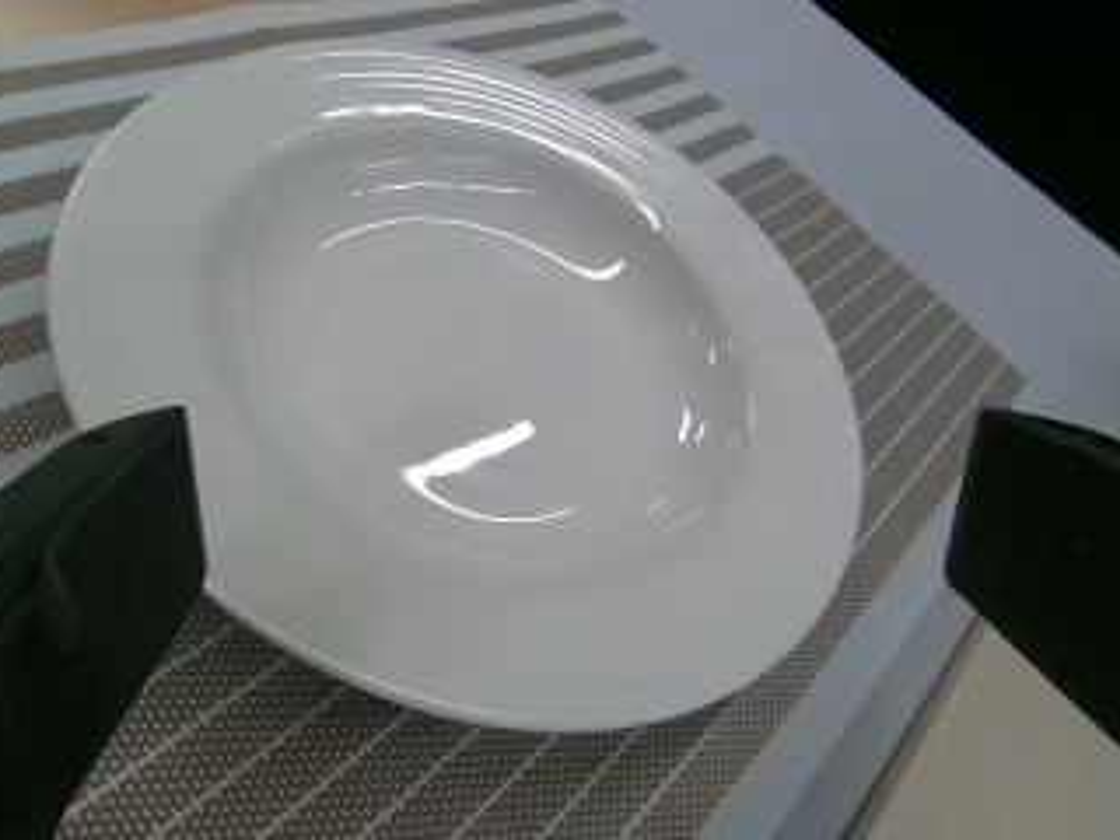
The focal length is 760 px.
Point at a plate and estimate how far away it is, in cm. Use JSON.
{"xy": [470, 323], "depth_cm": 23.0}
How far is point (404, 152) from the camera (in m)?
0.237
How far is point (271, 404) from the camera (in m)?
0.183
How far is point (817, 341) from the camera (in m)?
0.234
